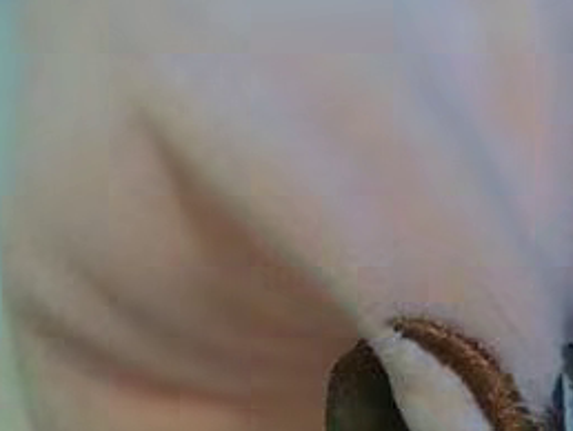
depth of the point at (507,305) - 71 mm
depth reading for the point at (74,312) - 119 mm
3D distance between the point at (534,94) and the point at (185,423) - 63 mm
